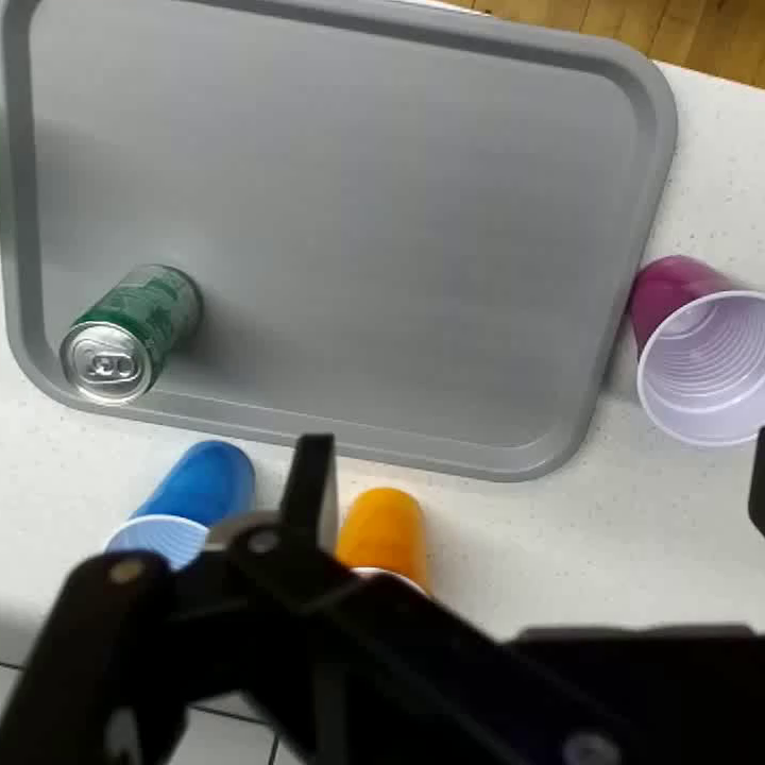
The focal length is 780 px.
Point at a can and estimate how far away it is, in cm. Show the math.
Location: (139, 320)
Edge pixels: (100, 300), (164, 364)
Apparent span = sqrt((164 - 100)^2 + (364 - 300)^2) = 91 px
Actual span: about 5.3 cm
Distance from the camera = focal length * actual span / apparent span = 780 * 5.3 / 91 = 45.4 cm
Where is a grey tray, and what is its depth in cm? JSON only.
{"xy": [385, 160], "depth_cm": 48.9}
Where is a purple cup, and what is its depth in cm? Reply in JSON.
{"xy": [725, 338], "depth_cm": 49.5}
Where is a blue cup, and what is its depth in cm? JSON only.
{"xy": [205, 492], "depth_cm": 52.0}
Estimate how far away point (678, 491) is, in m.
0.584
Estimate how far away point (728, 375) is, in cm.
47.5
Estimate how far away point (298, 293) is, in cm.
53.2
